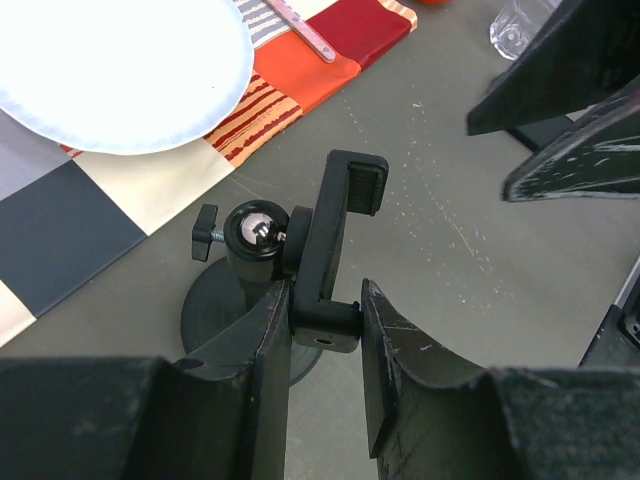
Prompt: which is nearer, the surface at (473,202) or the surface at (2,120)
Reply in plain English.
Response: Comparing how far the surface at (473,202) and the surface at (2,120) are from the camera, the nearer is the surface at (2,120).

Prompt: which is nearer, the surface at (560,127) or the surface at (405,190)
Reply in plain English.
Response: Comparing how far the surface at (560,127) and the surface at (405,190) are from the camera, the nearer is the surface at (405,190).

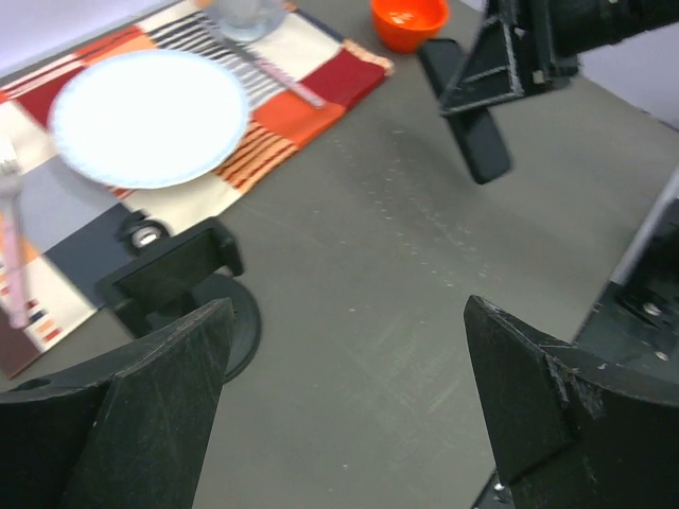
Prompt: which is nearer, the surface at (645,264) or the surface at (205,42)
Reply in plain English.
Response: Comparing how far the surface at (645,264) and the surface at (205,42) are from the camera, the nearer is the surface at (645,264).

Prompt: which is nearer, the surface at (459,396) or the surface at (133,431)
Reply in plain English.
Response: Comparing how far the surface at (459,396) and the surface at (133,431) are from the camera, the nearer is the surface at (133,431).

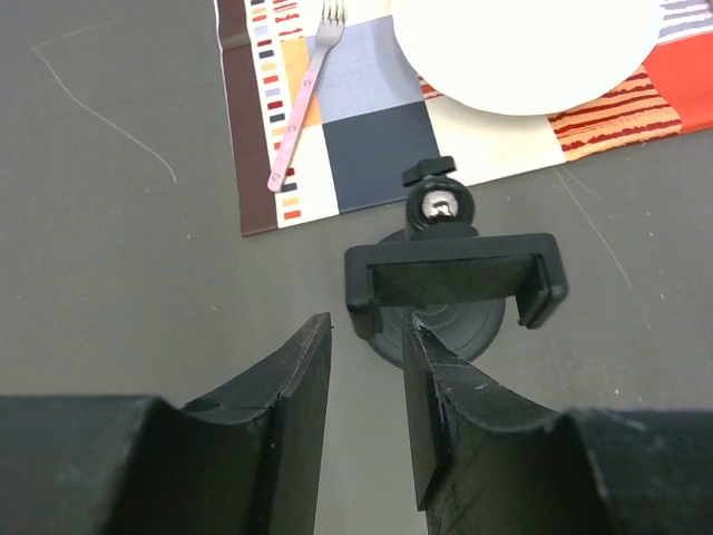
Prompt: which is nearer, the surface at (392,130) or the surface at (674,297)
Reply in plain English.
Response: Comparing how far the surface at (392,130) and the surface at (674,297) are from the camera, the nearer is the surface at (674,297).

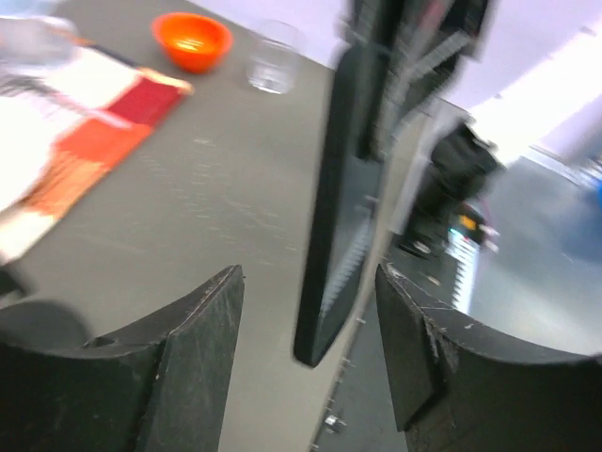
Prompt: which is nearer, the surface at (418,66) or the surface at (286,326)
Reply in plain English.
Response: Comparing how far the surface at (418,66) and the surface at (286,326) are from the camera, the nearer is the surface at (418,66).

